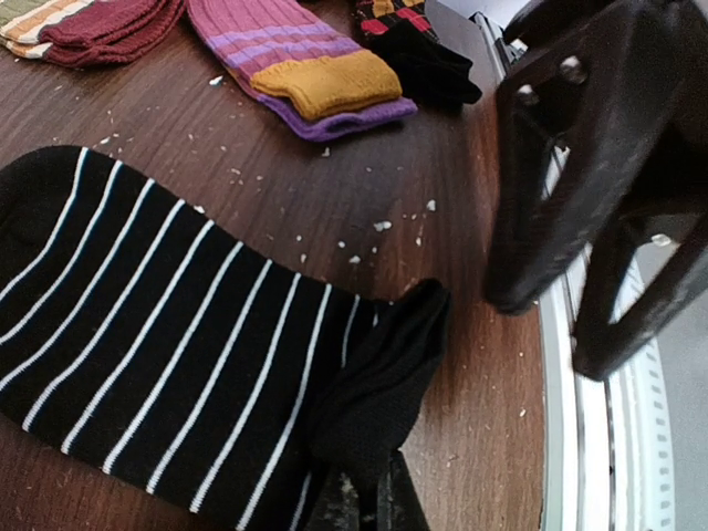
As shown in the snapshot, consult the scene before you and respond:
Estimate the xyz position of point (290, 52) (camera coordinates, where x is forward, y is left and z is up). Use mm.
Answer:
(161, 37, 112)

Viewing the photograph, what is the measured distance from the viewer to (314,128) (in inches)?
5.74

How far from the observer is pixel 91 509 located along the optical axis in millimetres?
63

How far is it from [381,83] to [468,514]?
194 millimetres

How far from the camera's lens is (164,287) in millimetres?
95

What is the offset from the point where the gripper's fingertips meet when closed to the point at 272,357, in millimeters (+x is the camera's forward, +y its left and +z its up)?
(6, 26, 30)

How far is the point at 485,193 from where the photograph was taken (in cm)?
19.2

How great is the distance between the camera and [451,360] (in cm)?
13.2

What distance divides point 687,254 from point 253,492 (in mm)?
131

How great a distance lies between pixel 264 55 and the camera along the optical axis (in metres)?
0.146

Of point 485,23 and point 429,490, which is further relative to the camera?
point 485,23

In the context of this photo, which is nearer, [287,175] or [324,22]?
[287,175]

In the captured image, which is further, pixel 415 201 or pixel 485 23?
pixel 485 23

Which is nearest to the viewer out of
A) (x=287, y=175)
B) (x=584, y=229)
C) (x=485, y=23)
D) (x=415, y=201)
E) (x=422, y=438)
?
(x=584, y=229)

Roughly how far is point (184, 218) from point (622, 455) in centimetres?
22.8

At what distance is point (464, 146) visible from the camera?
0.206m

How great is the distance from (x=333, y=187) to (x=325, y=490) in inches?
4.36

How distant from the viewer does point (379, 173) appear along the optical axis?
0.529 feet

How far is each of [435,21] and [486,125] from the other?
17.7 cm

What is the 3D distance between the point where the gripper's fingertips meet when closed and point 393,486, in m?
0.022

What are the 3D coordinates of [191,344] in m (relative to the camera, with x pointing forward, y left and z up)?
(0.092, 0.046, -0.018)

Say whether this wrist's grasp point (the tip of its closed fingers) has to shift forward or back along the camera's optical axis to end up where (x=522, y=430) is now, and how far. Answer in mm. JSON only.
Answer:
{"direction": "forward", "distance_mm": 37}

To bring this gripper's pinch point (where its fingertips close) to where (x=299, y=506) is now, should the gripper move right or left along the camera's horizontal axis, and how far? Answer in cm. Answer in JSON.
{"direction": "left", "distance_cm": 1.8}

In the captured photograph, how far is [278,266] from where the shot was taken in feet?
0.376

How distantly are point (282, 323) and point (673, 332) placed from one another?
31.2 centimetres

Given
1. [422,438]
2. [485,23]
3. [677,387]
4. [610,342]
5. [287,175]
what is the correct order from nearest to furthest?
[610,342] < [422,438] < [287,175] < [677,387] < [485,23]

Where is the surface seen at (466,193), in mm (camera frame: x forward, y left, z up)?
(184, -53, 43)
